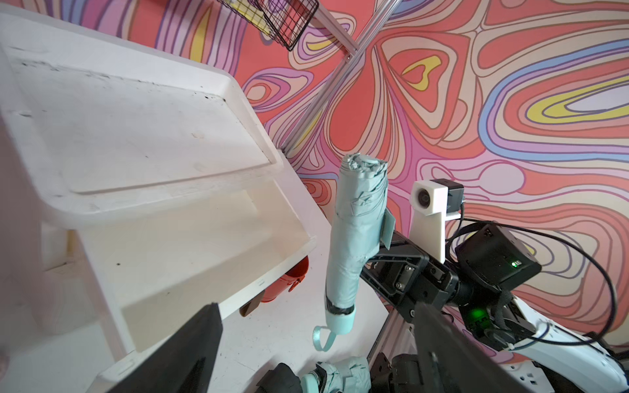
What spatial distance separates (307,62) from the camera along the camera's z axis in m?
0.71

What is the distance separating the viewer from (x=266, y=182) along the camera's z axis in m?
0.38

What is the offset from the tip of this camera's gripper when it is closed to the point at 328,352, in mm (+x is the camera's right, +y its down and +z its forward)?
(29, 292, 407)

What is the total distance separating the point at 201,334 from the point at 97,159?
0.21 meters

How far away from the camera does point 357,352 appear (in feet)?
1.81

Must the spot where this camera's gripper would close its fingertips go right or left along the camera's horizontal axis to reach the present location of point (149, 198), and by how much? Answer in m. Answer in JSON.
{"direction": "left", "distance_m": 0.149}

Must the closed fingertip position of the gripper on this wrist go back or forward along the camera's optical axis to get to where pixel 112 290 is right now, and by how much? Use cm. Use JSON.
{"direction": "forward", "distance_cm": 7.0}

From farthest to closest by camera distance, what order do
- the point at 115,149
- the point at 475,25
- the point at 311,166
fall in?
the point at 311,166 > the point at 475,25 > the point at 115,149

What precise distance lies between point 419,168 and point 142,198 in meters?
0.70

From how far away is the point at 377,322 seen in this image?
0.67m

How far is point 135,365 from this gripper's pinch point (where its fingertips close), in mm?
151

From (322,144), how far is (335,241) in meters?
0.74

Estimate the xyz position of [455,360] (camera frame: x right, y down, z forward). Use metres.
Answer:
(0.044, 0.049, 0.069)

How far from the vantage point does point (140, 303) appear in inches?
8.58

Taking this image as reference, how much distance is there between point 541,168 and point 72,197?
0.82m

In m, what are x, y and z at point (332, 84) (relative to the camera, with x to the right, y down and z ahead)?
(0.061, -0.387, 0.834)

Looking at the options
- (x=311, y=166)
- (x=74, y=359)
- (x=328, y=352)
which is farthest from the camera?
(x=311, y=166)

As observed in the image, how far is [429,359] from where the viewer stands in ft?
0.28

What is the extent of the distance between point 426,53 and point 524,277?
630mm

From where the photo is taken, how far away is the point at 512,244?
0.852 ft

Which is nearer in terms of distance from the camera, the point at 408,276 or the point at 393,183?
the point at 408,276

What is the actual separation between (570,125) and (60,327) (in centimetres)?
97.9

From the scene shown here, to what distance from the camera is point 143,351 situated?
0.519 feet

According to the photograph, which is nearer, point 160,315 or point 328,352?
point 160,315

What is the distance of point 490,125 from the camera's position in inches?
23.04

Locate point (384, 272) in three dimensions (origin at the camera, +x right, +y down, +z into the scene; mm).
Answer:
(81, 87, 259)

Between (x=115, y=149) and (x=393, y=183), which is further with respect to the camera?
(x=393, y=183)
